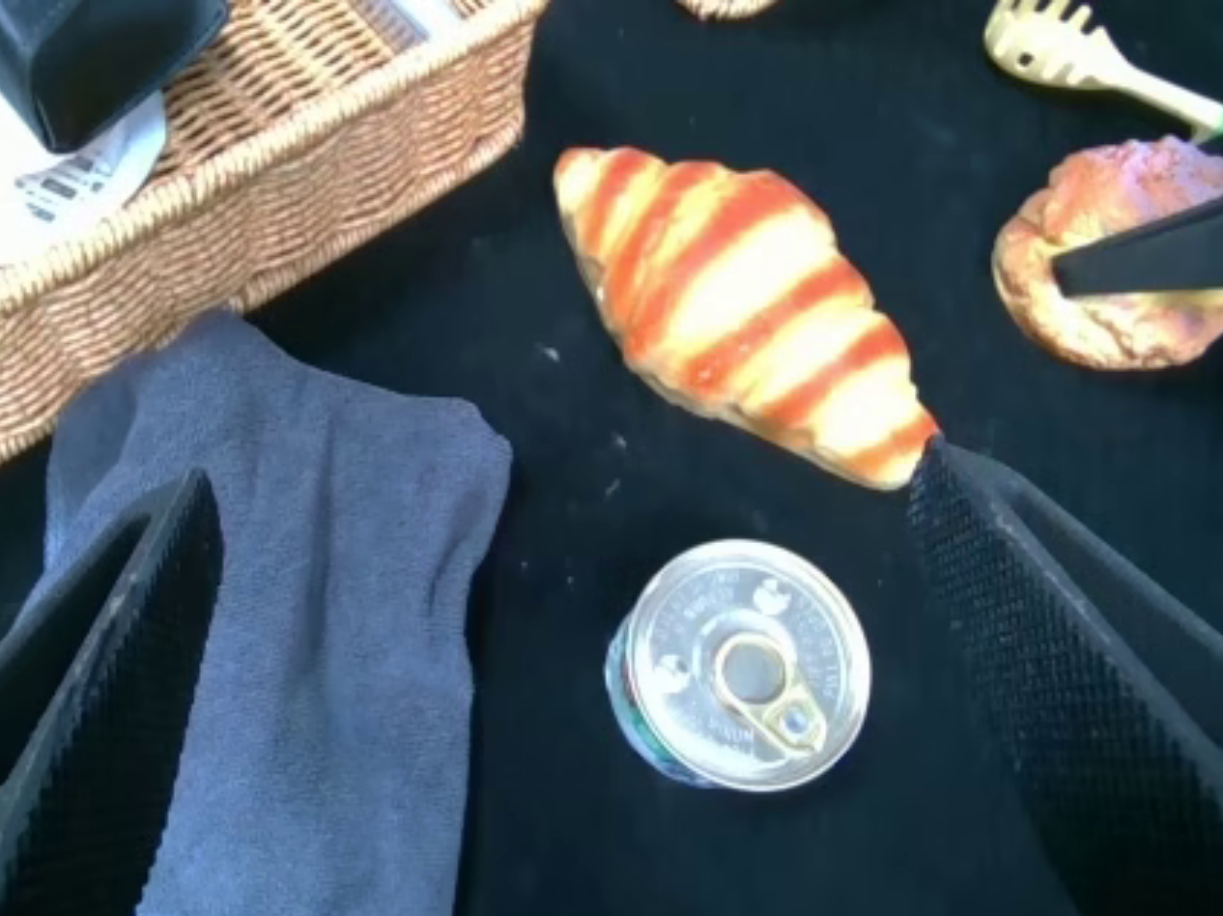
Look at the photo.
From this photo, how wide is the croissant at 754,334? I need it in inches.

2.8 in.

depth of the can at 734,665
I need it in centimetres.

24.7 cm.

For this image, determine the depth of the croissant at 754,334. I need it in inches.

11.1 in.

